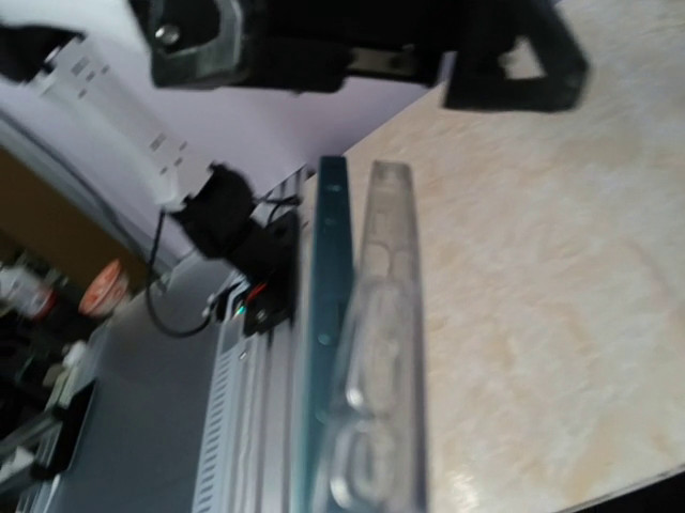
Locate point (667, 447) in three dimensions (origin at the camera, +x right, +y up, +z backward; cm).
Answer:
(17.1, -9.9, -24.8)

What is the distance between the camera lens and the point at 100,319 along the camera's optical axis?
0.978 metres

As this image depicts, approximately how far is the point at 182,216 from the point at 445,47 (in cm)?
40.4

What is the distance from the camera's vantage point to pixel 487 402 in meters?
0.344

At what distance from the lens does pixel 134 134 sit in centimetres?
49.5

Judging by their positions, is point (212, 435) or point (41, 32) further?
point (212, 435)

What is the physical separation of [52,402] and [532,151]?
0.854 meters

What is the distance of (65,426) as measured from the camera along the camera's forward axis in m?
0.761

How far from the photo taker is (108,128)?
1.574 feet

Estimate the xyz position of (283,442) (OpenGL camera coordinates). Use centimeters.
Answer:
(-4.6, -15.8, -44.7)

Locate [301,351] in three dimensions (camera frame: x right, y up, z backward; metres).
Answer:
(-0.034, -0.090, -0.513)

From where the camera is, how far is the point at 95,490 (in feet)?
1.977

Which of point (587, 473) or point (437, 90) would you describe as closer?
point (587, 473)

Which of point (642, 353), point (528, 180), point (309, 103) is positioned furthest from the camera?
point (309, 103)

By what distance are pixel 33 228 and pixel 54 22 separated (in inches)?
56.16

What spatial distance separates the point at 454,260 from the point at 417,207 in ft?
0.340

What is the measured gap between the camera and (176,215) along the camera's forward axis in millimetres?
558

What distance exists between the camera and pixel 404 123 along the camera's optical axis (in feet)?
2.268

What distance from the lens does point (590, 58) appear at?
1.674 feet

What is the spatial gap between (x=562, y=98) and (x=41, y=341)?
11.566 feet

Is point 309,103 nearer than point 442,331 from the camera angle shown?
No

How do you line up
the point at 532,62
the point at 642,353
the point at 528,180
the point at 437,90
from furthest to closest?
the point at 437,90 > the point at 532,62 > the point at 528,180 > the point at 642,353

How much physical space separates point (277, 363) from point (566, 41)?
43.8 centimetres
